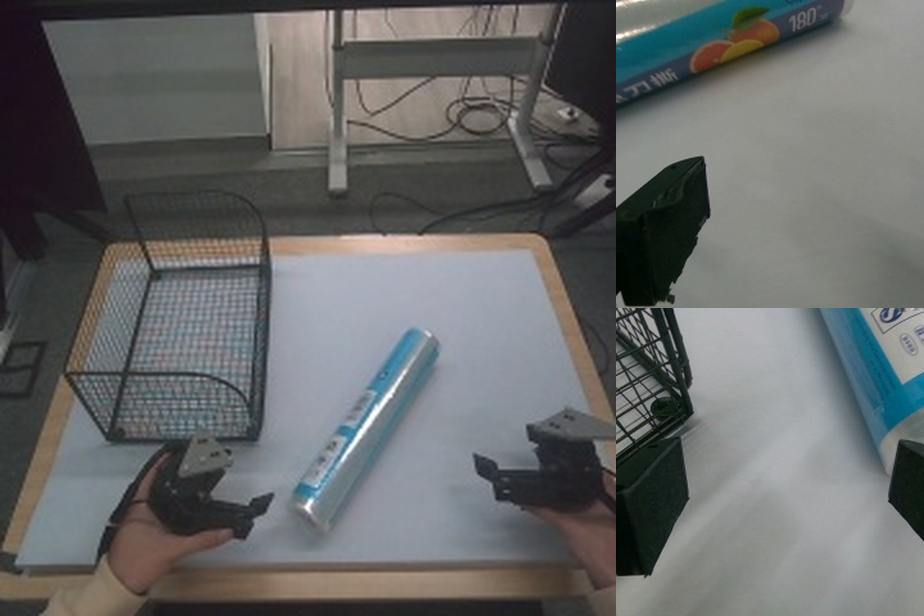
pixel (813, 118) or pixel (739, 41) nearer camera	pixel (813, 118)
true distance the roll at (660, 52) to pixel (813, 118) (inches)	4
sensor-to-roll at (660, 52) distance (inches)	7
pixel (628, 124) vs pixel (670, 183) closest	pixel (670, 183)
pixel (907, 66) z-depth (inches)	7
